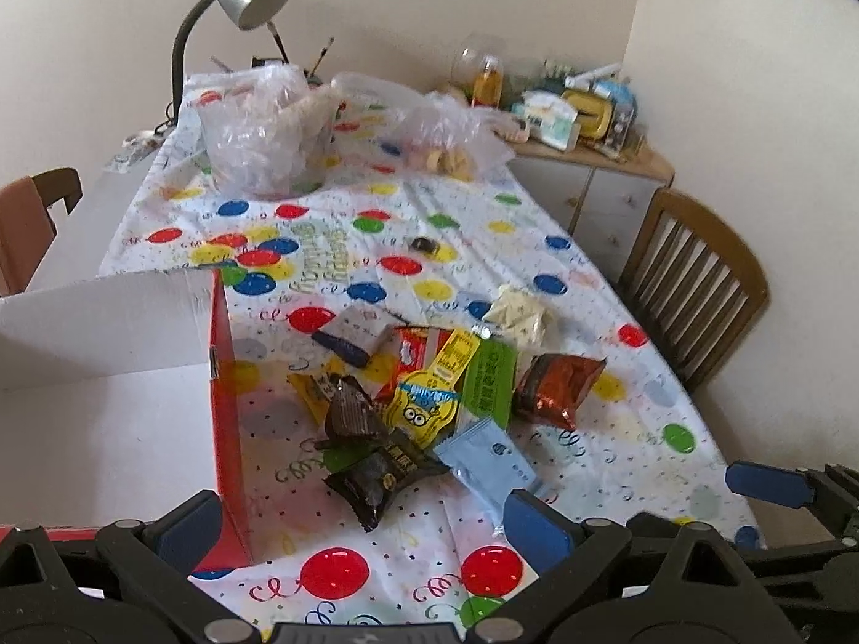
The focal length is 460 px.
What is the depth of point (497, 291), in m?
0.502
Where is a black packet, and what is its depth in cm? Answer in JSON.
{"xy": [382, 474], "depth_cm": 31.1}
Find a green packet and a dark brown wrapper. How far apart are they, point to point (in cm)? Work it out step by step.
Green packet: pixel (490, 378), depth ≈ 36.4 cm
Dark brown wrapper: pixel (351, 415), depth ≈ 33.2 cm
Difference across the image ≈ 11.4 cm
Depth difference = 36.4 − 33.2 = 3.2 cm
Straight-line distance = √(difference across the image² + depth difference²) = √(11.4² + 3.2²) = 11.8 cm
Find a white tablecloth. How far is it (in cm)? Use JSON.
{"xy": [472, 258], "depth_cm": 54.0}
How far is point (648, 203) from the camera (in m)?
0.948
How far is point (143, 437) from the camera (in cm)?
33.8
